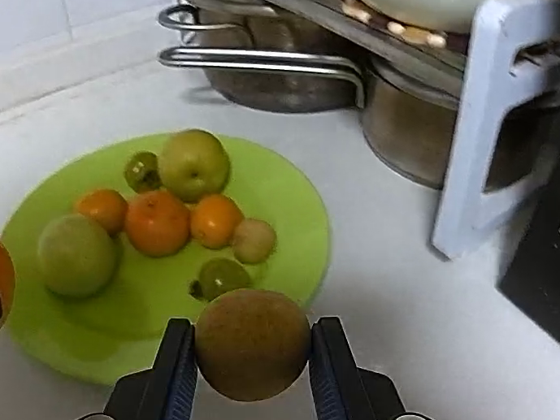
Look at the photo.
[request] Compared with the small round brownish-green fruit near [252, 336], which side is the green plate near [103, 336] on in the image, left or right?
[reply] left
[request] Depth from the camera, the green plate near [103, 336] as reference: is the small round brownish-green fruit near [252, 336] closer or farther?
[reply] closer
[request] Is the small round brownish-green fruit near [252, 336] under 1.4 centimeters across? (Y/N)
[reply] N
